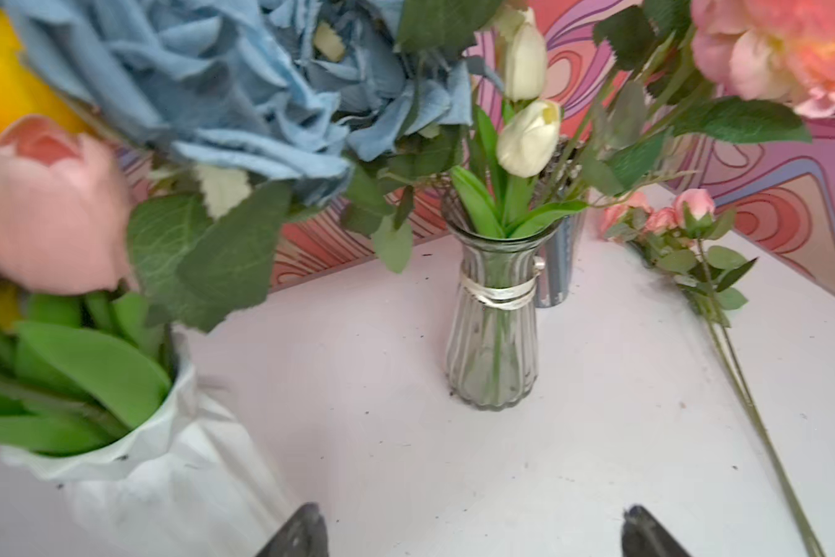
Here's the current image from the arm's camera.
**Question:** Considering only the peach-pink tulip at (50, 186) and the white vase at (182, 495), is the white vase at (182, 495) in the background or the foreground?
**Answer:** the background

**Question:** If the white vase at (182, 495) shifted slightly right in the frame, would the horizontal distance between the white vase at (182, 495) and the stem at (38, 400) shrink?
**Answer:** no

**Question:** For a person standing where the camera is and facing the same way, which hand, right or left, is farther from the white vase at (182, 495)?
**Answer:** right

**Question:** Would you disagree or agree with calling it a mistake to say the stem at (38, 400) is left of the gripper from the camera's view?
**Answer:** disagree

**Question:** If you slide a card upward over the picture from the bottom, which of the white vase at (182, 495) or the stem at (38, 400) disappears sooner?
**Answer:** the white vase

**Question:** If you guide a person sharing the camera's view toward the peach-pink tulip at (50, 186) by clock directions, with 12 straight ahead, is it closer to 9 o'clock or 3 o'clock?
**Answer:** 9 o'clock

